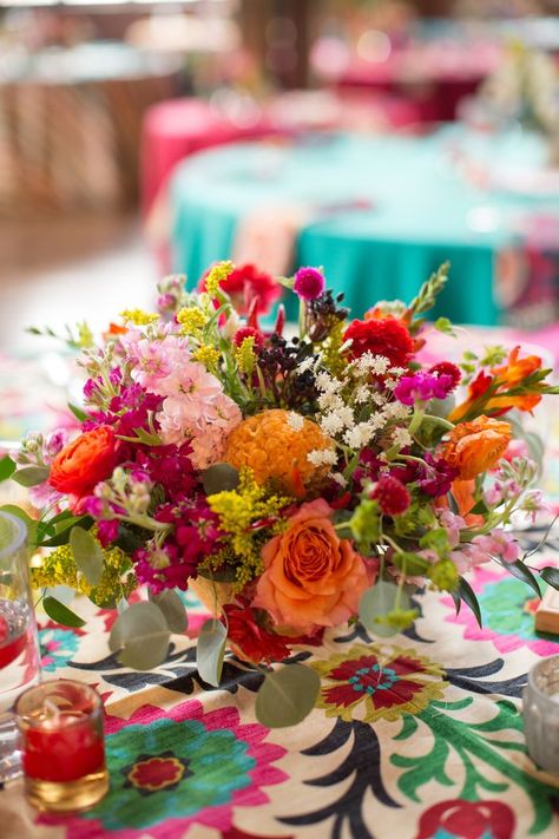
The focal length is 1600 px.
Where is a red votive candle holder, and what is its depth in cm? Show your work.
Location: (63, 746)
Opposite edges: (57, 681), (68, 811)
Size in the image = sqrt((68 - 57)**2 + (811 - 681)**2) = 130 px
Physical size ~ 7.1 cm
Depth = focal length * physical size / size in the image = 1600 * 7.1 / 130 = 87.4 cm
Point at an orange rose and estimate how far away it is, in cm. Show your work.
Location: (310, 572)
Opposite edges: (306, 631), (317, 499)
Size in the image = sqrt((317 - 306)**2 + (631 - 499)**2) = 132 px
Physical size ~ 7.5 cm
Depth = focal length * physical size / size in the image = 1600 * 7.5 / 132 = 90.9 cm
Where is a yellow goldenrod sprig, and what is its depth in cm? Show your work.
Location: (245, 520)
Opposite edges: (245, 584), (247, 469)
Size in the image = sqrt((247 - 245)**2 + (584 - 469)**2) = 115 px
Physical size ~ 6.4 cm
Depth = focal length * physical size / size in the image = 1600 * 6.4 / 115 = 89.0 cm
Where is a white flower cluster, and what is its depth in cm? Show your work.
Location: (357, 404)
Opposite edges: (315, 464), (388, 360)
Size in the image = sqrt((388 - 315)**2 + (464 - 360)**2) = 127 px
Physical size ~ 7.4 cm
Depth = focal length * physical size / size in the image = 1600 * 7.4 / 127 = 93.2 cm
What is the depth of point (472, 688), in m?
0.988
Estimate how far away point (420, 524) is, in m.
0.910
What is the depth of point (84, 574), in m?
0.918
